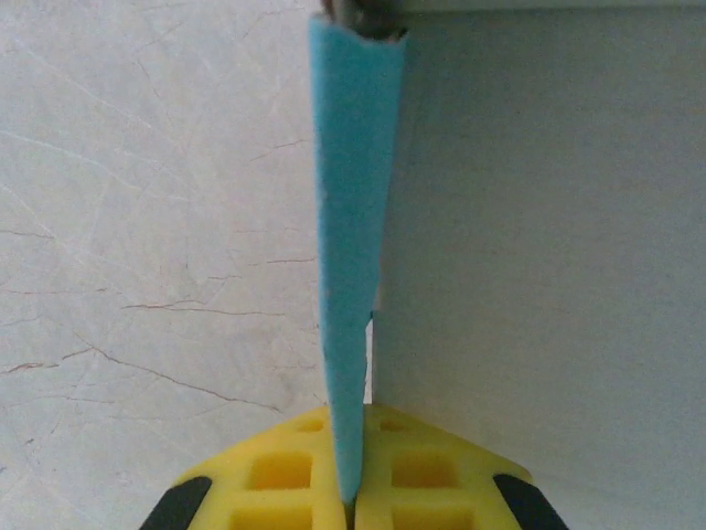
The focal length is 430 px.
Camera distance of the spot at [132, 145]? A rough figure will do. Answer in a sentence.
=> It's about 132 mm away.
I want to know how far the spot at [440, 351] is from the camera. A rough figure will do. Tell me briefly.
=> About 119 mm from the camera.
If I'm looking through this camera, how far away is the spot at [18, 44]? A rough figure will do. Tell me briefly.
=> About 138 mm from the camera.
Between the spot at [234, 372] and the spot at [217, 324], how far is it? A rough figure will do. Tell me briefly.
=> About 15 mm, straight-line.
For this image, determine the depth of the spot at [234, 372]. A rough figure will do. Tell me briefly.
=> About 124 mm.
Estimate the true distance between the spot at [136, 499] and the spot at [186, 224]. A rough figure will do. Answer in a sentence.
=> I'd say 81 mm.
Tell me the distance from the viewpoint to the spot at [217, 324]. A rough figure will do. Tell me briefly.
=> 126 mm, roughly.
